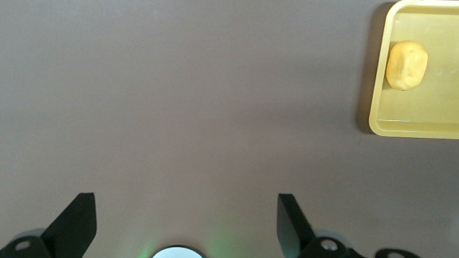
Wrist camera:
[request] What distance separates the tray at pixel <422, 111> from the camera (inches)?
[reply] 23.7 in.
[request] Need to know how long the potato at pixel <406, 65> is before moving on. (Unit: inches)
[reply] 3.5 in.
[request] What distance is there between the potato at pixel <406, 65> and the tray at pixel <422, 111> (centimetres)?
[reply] 12.0 cm.
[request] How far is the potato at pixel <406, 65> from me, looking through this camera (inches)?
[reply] 21.6 in.
